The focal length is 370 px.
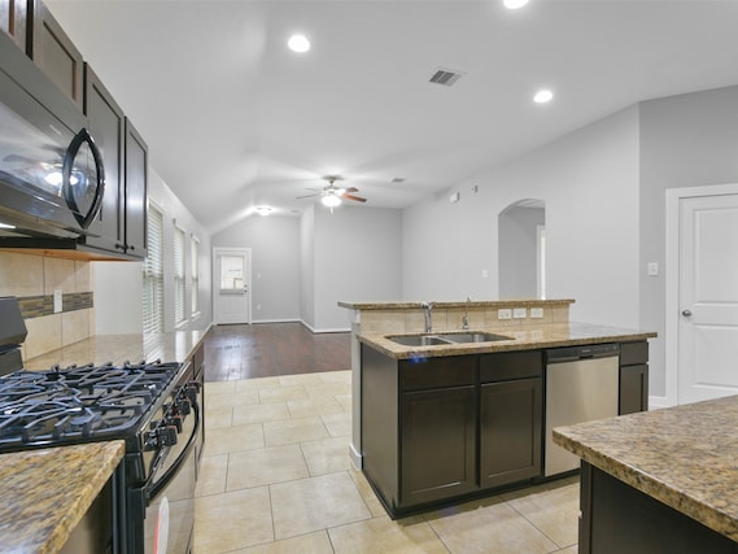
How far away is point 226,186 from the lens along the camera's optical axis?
5563 millimetres

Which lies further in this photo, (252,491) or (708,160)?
(708,160)

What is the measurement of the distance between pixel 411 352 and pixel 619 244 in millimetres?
3156

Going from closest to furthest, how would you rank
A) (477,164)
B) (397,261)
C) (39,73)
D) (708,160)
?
(39,73) < (708,160) < (477,164) < (397,261)

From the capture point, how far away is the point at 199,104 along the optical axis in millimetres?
2929

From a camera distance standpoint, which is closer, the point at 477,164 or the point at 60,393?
the point at 60,393

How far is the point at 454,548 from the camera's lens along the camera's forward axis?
68.9 inches

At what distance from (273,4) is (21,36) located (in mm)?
1596

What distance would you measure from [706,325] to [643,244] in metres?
0.91

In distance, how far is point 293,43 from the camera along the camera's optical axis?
8.75ft

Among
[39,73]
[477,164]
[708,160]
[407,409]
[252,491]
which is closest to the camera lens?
[39,73]

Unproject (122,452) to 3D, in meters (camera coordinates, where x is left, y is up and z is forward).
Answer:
(0.56, -0.40, 0.87)

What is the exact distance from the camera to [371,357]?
226cm

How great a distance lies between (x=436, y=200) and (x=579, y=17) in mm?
4957

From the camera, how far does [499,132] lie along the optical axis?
14.3 feet

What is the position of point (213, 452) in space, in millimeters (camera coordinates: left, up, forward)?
(1120, -1263, 2720)

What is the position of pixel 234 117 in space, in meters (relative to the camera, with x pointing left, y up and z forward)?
(1.23, 1.46, 3.46)

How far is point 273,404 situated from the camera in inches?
147

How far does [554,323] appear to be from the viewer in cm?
297

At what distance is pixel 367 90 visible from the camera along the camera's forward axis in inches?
132

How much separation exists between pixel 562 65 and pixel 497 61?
551 millimetres

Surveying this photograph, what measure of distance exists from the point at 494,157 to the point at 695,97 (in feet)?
7.23

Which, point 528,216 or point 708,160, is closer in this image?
point 708,160
